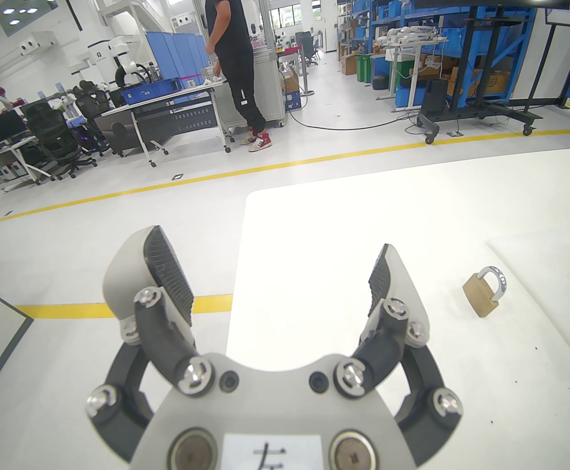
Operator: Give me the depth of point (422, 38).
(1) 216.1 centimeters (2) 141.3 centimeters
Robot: (1)
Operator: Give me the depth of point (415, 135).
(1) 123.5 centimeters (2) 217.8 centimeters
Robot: (2)
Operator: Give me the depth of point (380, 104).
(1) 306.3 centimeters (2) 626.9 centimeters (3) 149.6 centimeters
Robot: (1)
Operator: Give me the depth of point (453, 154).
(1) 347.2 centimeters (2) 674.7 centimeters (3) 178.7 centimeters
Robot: (3)
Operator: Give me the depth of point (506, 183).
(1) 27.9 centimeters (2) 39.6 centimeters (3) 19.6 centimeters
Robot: (2)
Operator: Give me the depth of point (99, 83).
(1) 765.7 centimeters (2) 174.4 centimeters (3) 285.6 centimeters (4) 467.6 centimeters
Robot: (3)
